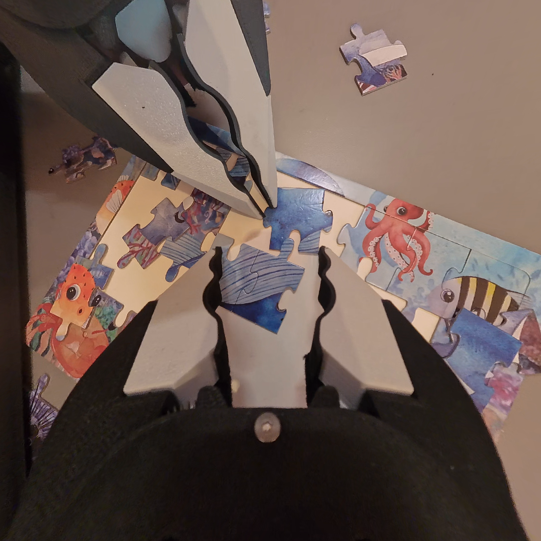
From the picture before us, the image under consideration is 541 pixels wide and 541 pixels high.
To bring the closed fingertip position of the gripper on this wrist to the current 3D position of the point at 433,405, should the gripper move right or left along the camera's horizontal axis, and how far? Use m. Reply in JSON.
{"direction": "right", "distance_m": 0.041}

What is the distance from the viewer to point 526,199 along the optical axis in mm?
142

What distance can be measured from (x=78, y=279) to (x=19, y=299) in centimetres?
4.8

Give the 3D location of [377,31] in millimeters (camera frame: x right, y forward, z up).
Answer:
(83, 176, 185)

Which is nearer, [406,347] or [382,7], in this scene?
[406,347]

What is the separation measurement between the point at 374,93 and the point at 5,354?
326 millimetres

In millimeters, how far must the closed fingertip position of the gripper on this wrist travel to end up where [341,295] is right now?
70

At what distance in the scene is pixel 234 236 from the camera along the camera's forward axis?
16.6 cm

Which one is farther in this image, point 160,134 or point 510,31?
point 510,31

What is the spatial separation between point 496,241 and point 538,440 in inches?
4.34

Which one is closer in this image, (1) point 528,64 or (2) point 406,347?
(2) point 406,347

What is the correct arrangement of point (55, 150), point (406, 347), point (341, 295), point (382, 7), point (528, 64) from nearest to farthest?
point (406, 347) < point (341, 295) < point (528, 64) < point (382, 7) < point (55, 150)

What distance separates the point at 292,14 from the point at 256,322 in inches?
9.97

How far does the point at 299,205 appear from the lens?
0.162m

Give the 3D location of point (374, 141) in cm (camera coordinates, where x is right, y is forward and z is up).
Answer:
(7.4, 16.2, 9.3)

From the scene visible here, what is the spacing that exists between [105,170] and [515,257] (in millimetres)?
301

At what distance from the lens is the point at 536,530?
11.5 centimetres

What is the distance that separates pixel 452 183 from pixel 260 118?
0.431ft

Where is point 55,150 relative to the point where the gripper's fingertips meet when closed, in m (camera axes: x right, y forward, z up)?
(-0.190, 0.048, 0.091)

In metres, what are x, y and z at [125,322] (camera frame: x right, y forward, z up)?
(-0.106, 0.165, -0.038)

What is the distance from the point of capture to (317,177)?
0.537 feet

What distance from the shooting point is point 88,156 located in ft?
0.637

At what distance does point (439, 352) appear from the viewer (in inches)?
5.27

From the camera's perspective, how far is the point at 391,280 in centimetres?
14.5

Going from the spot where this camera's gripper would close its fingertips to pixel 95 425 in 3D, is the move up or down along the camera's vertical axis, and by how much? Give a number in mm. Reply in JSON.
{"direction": "down", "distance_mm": 51}

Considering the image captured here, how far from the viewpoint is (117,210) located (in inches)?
7.18

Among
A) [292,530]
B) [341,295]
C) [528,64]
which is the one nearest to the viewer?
[292,530]
